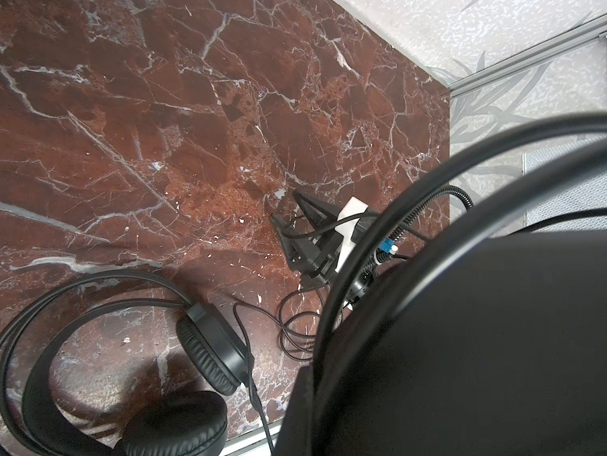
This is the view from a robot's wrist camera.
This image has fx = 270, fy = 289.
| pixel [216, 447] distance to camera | 29.1 cm. |
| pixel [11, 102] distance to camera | 28.5 cm. |
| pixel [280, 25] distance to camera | 45.9 cm. |
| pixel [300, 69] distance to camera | 48.0 cm. |
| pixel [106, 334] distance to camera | 32.0 cm. |
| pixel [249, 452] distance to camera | 40.7 cm. |
